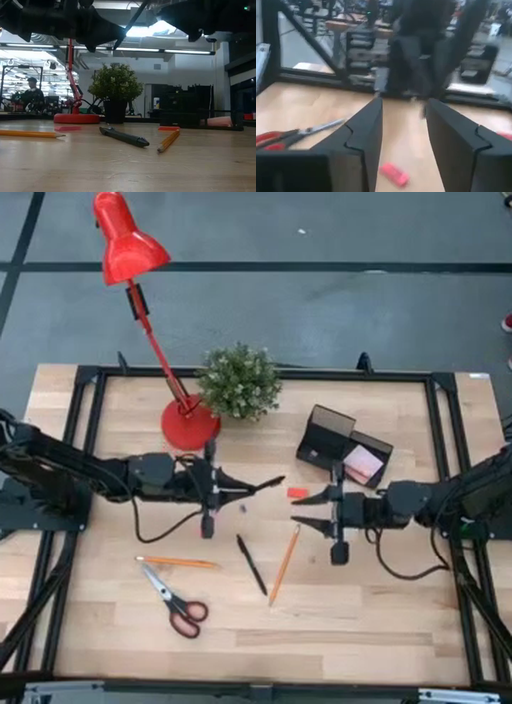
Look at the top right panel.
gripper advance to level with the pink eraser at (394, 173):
16.9 centimeters.
